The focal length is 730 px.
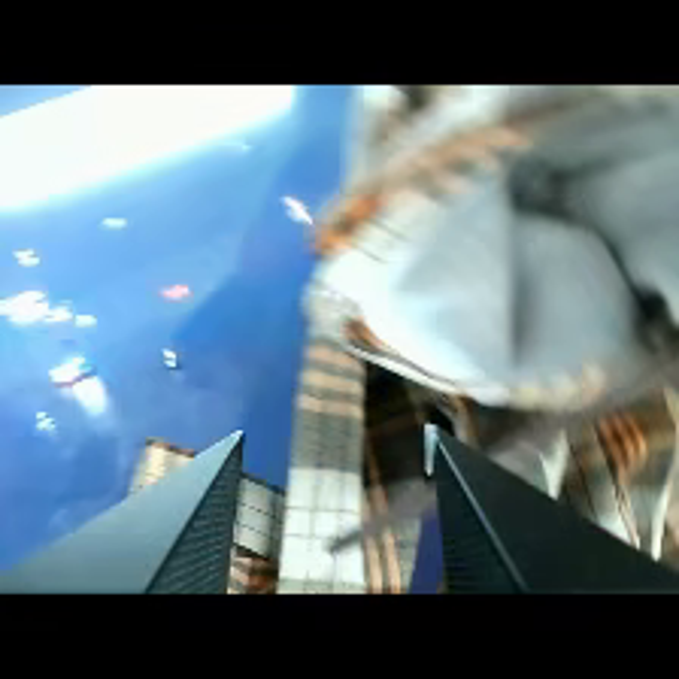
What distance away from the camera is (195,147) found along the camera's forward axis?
0.403m

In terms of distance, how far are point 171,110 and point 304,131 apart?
7.8 centimetres

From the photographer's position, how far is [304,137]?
16.87 inches

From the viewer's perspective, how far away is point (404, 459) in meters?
0.402

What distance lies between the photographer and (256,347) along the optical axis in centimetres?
40.6

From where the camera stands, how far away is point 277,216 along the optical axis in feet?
1.367

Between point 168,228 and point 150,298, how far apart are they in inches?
1.56

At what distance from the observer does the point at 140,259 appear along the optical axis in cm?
38.6

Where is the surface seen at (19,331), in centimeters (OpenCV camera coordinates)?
(-14.7, -0.9, 36.0)

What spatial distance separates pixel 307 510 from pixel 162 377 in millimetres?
105

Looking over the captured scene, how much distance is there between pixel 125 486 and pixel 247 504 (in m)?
0.063

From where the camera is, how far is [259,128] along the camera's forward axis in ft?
1.372

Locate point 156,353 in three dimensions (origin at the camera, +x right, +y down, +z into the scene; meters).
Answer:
(-0.085, 0.001, 0.385)

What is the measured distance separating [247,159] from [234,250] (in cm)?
5.4

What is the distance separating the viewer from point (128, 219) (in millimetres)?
385

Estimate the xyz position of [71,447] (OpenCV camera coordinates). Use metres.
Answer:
(-0.123, 0.048, 0.364)

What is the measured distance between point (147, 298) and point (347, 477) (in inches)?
5.52

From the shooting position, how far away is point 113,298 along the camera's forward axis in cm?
37.9
